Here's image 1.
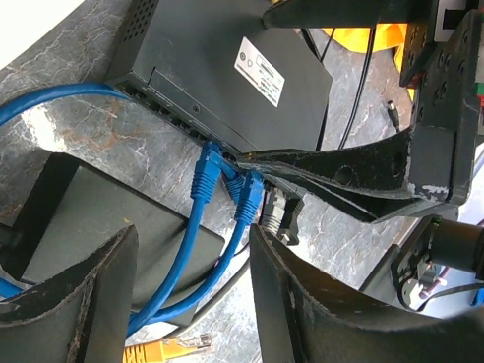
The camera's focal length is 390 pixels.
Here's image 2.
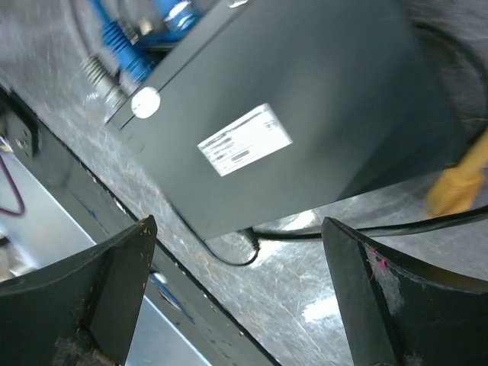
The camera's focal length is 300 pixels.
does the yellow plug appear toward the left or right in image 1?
Left
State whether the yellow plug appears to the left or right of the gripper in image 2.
Right
